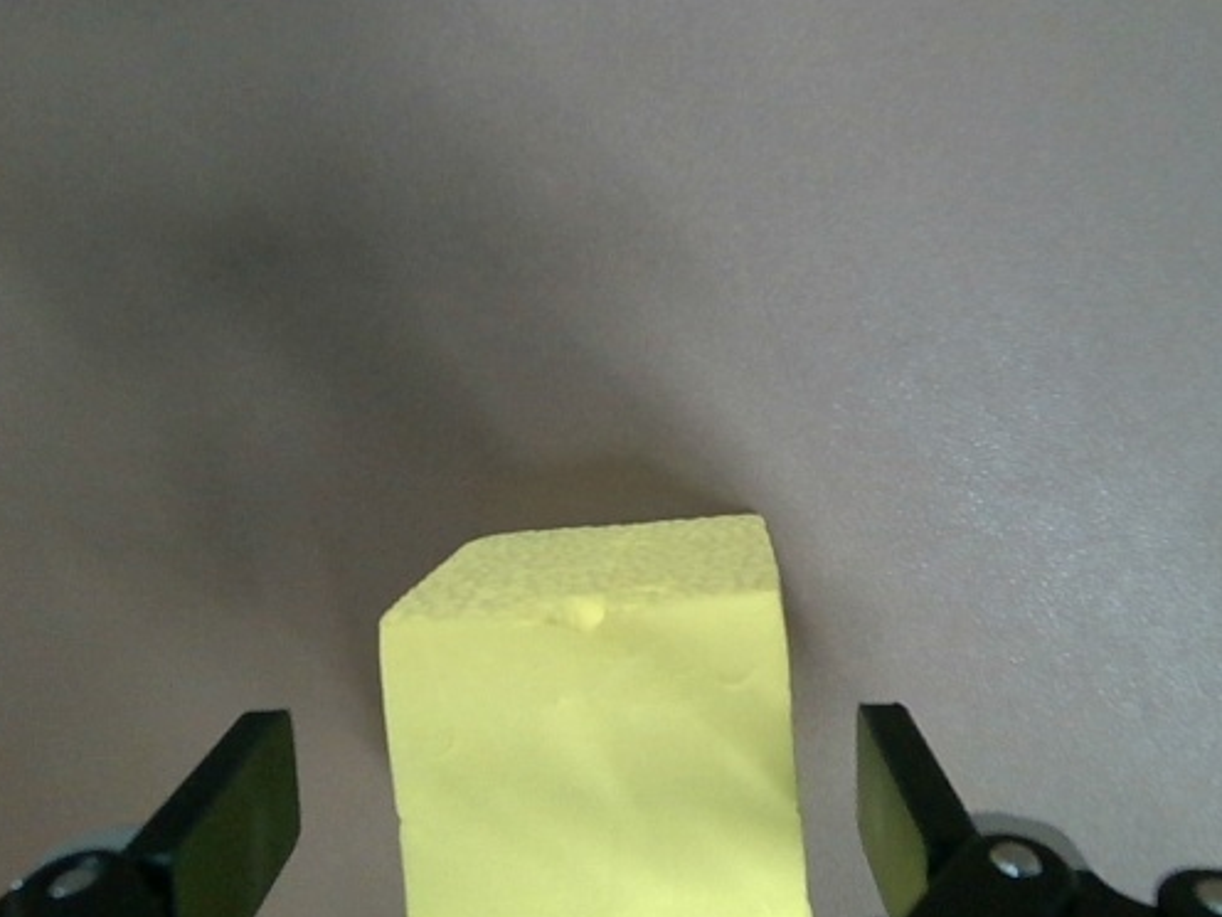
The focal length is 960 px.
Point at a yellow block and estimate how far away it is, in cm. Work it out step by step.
Pixel: (590, 679)
Endpoints: (395, 771), (790, 737)
Size in the image = √((790 − 395)² + (771 − 737)²) = 396 px
Physical size ≈ 5.6 cm
Depth = focal length × physical size / size in the image = 960 × 5.6 / 396 = 13.6 cm
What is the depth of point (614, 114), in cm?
18.9
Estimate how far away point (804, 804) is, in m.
0.19
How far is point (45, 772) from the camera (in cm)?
20.2
